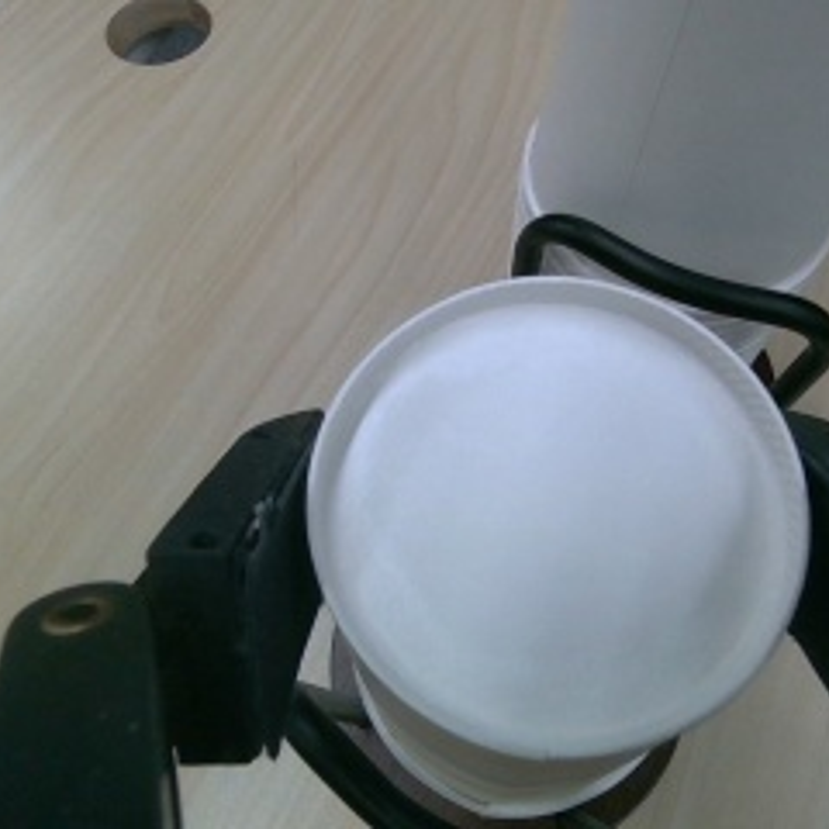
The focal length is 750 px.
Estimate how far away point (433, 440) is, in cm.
8.4
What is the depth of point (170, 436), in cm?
26.7
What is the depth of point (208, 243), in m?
0.30
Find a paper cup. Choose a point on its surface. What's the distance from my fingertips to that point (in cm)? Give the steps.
Where the fingertips would meet: at (535, 465), depth ≈ 11.4 cm
Paper cup: at (557, 485), depth ≈ 8.2 cm
Forward = object depth - fingertip depth = 8.2 - 11.4 = -3.2 cm
Right of the fingertips ≈ 0.0 cm
Down from the fingertips ≈ 0.0 cm
Straight-line distance = √(forward² + right² + down²) = √((-3.2)² + 0.0² + 0.0²) = 3.2 cm
